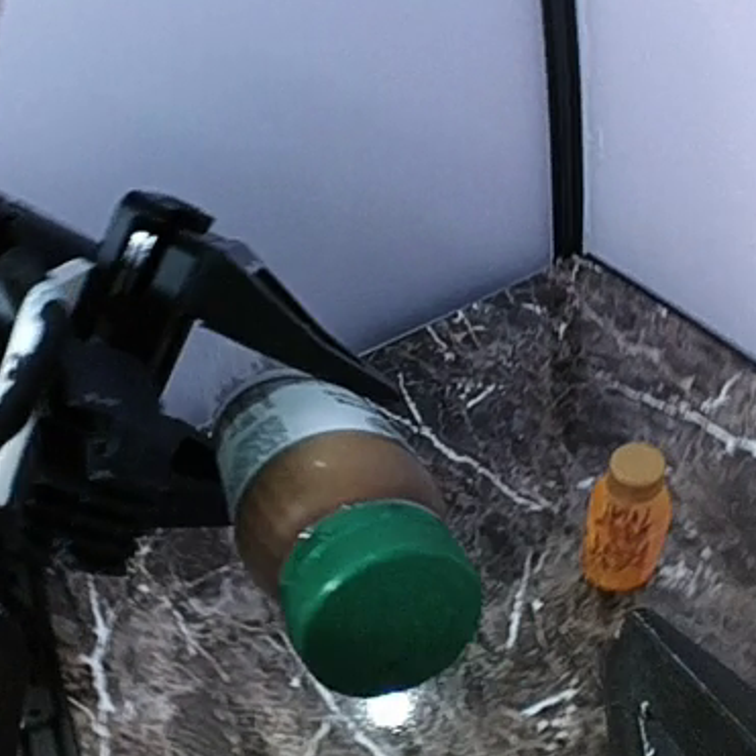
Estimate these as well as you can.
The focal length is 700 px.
Input: Turn this photo 90° to the right: does the orange bottle seen at (630,510) end up above or below the green cap seen at (382,598)?
Output: below
Input: With pixel columns counted from the left edge, is the orange bottle seen at (630,510)'s column minus the centre column negative or positive?
Output: positive
